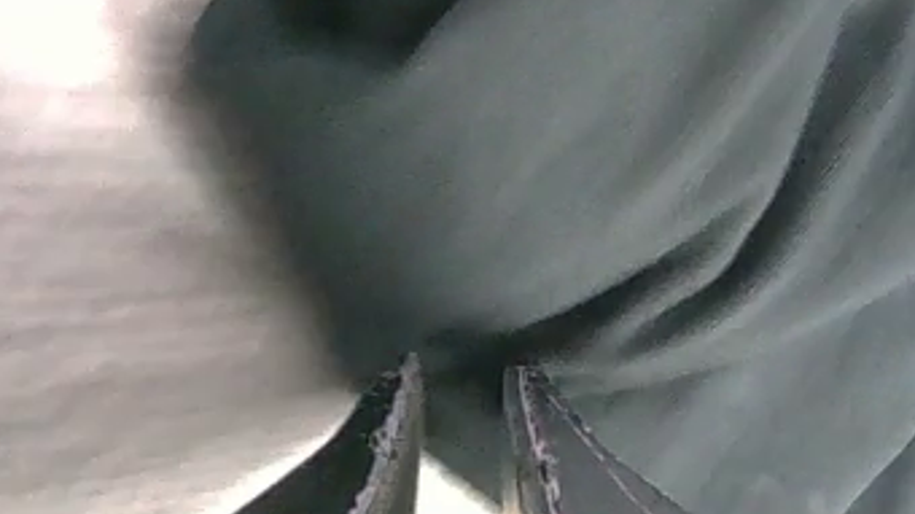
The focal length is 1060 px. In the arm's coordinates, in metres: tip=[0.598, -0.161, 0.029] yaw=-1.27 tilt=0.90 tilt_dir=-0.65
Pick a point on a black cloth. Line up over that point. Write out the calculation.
Black cloth: at (690, 39)
Where the gripper would land: (463, 377)
Offset right in the image ~ 0.021 m
Offset up in the image ~ 0.048 m
Image right, in the arm's axes = (cos(yaw), sin(yaw)) = (cos(-1.27), sin(-1.27)) = (0.296, -0.955)
Image up, in the arm's axes = (-sin(yaw), cos(yaw)) = (0.955, 0.296)
Move = offset right * image right + offset up * image up = 0.021 * (0.296, -0.955) + 0.048 * (0.955, 0.296) = (0.052, -0.006) m
New position = tip + move = (0.598, -0.161) + (0.052, -0.006) = (0.650, -0.167) m
Distance to move = sqrt(0.052**2 + (-0.006)**2) = 0.052 m
Already lined up (within 0.02 m)? 0.052 >= 0.02, so no
